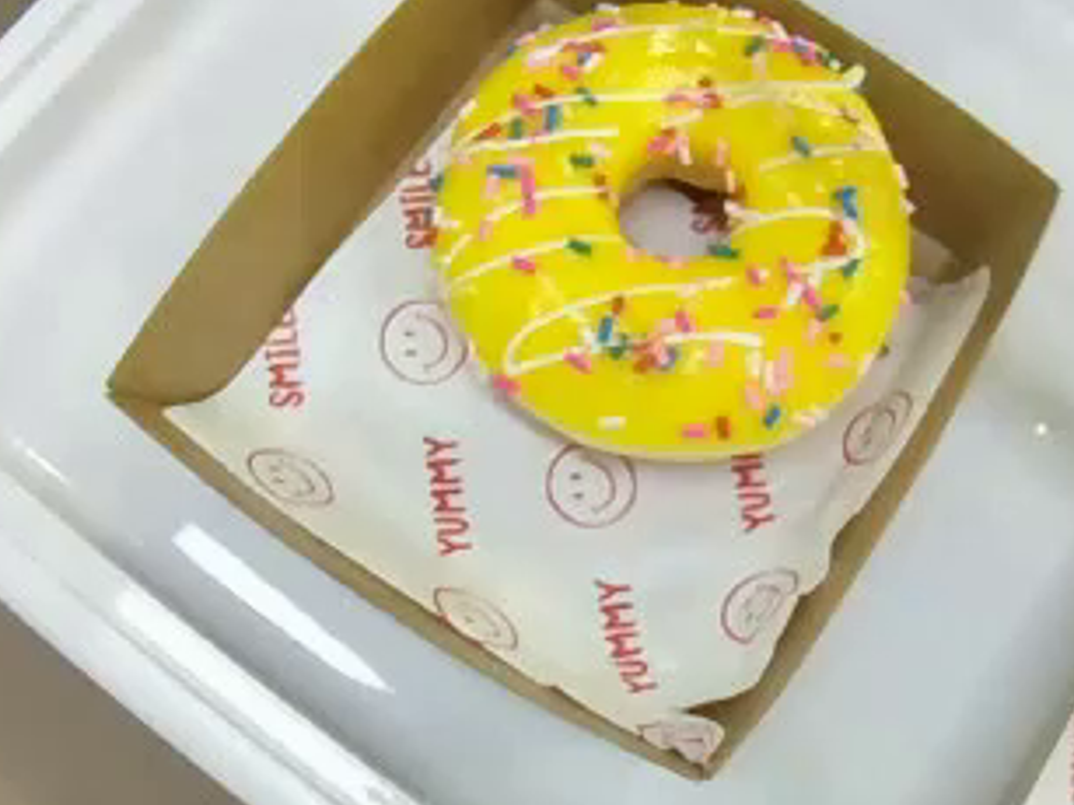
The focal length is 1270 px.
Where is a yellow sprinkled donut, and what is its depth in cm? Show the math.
Location: (708, 358)
Endpoints: (439, 231), (907, 231)
Size in pixels = 907 − 439 = 468 px
True size ≈ 8.9 cm
Distance from the camera = focal length × true size ÷ size in pixels = 1270 × 8.9 ÷ 468 = 24.2 cm
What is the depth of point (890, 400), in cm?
24.6
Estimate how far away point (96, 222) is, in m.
0.247
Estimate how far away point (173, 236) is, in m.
0.250
